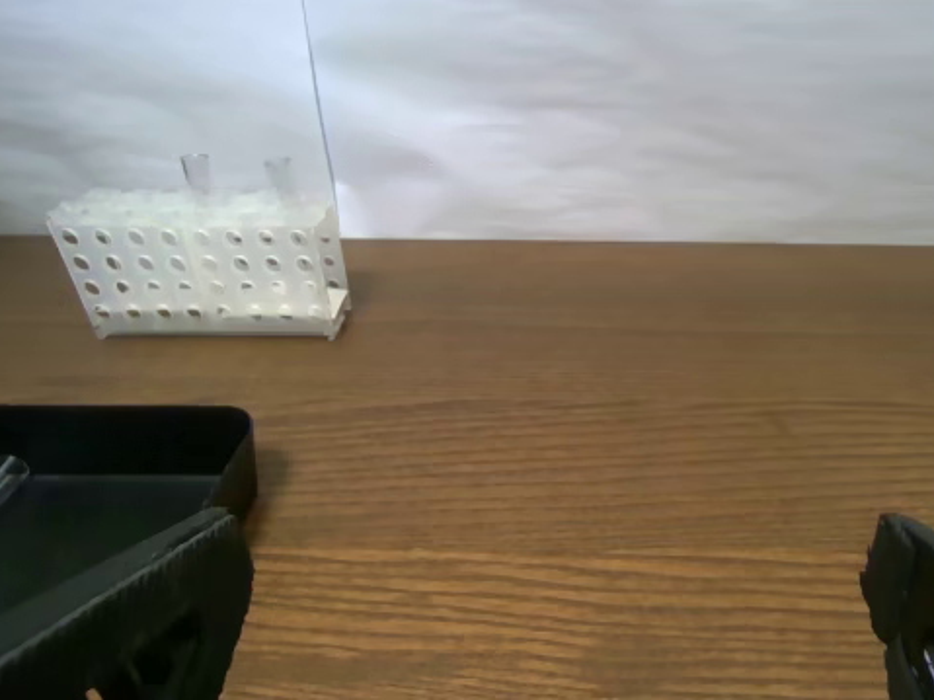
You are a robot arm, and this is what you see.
Query: Relative to the TCP, is the white perforated rack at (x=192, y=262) off to the right? (Y/N)
Result: N
Query: Still short of the white perforated rack after the jaws advance 700mm straight ahead? (Y/N)
Result: N
